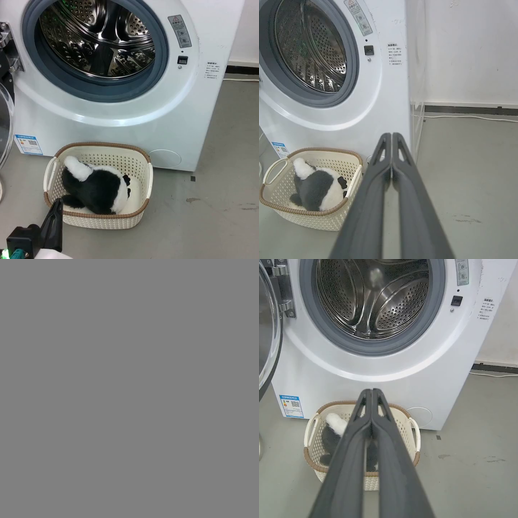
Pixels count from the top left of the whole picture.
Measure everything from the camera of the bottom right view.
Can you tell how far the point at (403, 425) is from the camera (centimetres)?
58.2cm.
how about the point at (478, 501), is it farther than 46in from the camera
Nope.
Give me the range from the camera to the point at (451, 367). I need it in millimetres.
512mm.
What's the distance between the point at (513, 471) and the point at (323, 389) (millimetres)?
707mm.
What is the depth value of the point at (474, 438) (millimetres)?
725mm.
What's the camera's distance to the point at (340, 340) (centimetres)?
48.1cm.
